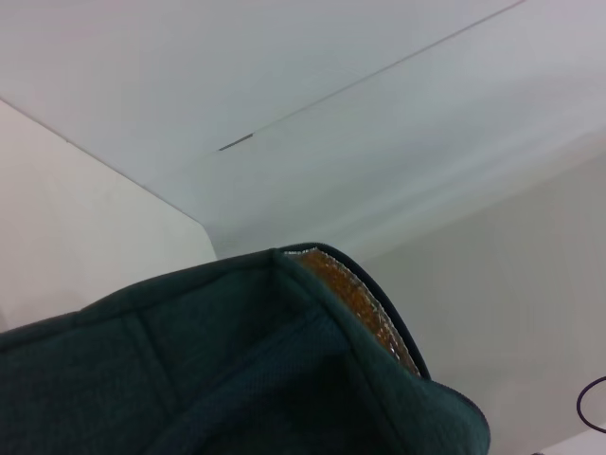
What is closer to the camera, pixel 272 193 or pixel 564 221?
pixel 272 193

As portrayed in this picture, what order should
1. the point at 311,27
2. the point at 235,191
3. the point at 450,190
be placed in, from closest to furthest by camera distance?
the point at 311,27
the point at 235,191
the point at 450,190

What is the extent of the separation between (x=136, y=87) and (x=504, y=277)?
3.845 ft

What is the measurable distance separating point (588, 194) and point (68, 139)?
127.2 cm

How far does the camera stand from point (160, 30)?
446 mm

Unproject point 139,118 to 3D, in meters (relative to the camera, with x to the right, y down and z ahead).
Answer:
(-0.149, -0.105, 0.549)

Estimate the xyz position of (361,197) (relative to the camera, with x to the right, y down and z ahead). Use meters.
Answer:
(0.112, -0.057, 1.011)

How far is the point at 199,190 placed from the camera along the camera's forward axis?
2.462 ft

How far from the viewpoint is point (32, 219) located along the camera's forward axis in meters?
0.417

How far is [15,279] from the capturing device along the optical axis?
36.6 cm

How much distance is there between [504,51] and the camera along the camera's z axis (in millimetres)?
677

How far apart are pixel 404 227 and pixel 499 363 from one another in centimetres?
42.6

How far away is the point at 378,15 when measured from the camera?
0.523 meters

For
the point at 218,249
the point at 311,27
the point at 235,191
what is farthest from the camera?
the point at 218,249

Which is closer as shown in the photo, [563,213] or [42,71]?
[42,71]

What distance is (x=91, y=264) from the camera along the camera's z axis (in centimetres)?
47.5

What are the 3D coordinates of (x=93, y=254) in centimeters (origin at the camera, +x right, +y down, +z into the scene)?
(-17.1, 2.1, 48.7)

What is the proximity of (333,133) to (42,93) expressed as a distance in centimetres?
36.2

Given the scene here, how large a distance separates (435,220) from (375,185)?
0.477m

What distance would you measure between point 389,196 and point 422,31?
51.1cm

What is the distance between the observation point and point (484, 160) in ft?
3.492

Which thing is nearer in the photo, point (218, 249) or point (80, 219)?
point (80, 219)

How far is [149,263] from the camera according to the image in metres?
0.600
